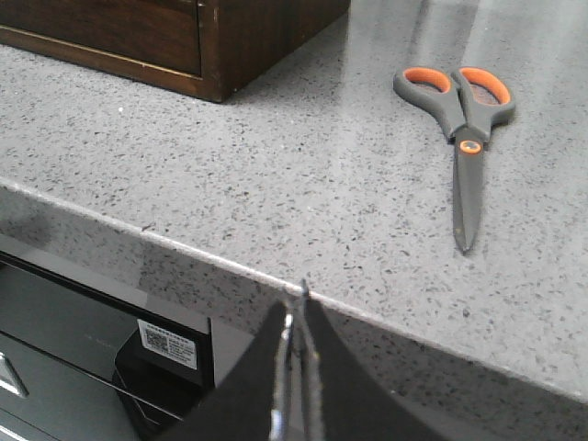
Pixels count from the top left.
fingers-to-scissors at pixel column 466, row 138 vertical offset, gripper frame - Up by 1.7 centimeters.
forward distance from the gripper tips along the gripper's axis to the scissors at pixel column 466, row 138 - 16.7 centimeters.
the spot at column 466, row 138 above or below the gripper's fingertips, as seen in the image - Above.
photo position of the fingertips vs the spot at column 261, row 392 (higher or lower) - Higher.
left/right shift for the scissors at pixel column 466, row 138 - Right by 10.2 centimeters.
